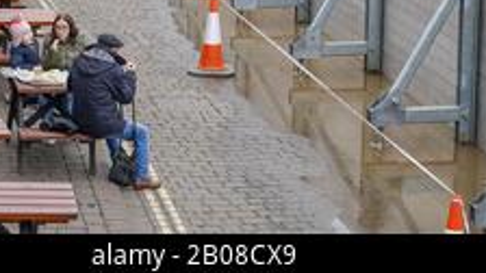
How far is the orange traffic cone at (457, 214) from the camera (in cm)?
1043.8
